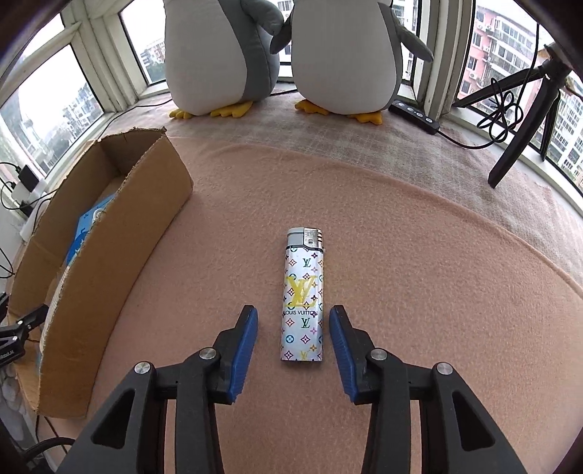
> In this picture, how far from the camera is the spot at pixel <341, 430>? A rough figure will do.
9 cm or so.
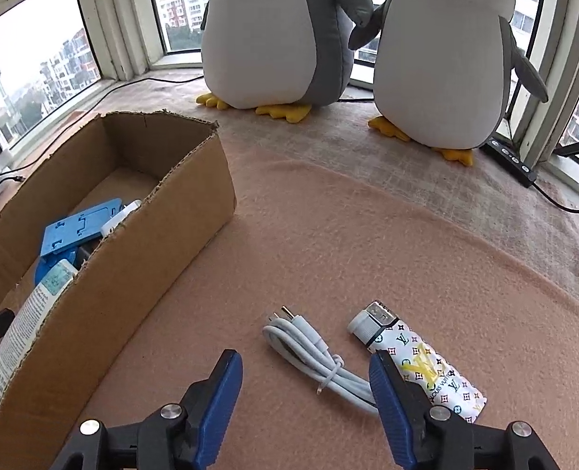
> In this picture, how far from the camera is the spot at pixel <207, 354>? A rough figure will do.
14 cm or so.
